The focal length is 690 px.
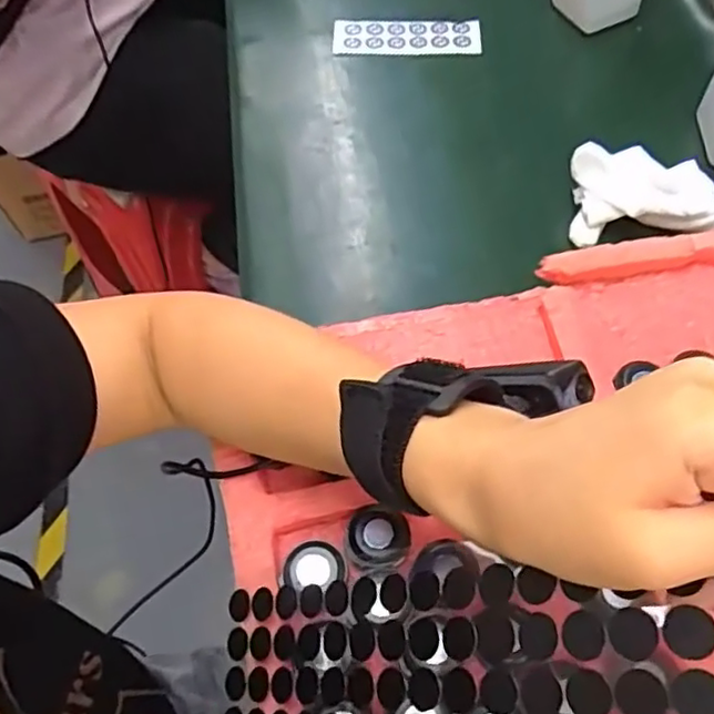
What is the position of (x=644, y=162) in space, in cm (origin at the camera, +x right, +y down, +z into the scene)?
(17.7, -11.4, 41.4)

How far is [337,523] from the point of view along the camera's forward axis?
12.84 inches

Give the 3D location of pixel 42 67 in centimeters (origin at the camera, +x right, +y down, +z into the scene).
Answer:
(-32.0, -29.4, 78.1)

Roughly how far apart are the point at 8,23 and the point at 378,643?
0.795 metres

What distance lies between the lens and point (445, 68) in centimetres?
53.1

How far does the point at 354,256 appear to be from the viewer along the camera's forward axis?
1.427 feet

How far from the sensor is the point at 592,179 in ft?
1.364

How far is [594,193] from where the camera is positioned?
41.7 cm

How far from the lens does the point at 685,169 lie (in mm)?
422

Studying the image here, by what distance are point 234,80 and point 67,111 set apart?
0.360m

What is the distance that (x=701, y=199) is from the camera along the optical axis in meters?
0.410

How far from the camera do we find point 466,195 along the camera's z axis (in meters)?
0.447

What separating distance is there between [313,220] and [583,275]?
0.176 metres

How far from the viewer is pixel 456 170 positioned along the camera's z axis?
0.460m

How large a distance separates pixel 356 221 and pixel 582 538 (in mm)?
322

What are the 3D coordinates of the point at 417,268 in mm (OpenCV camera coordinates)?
(40, -50, 423)
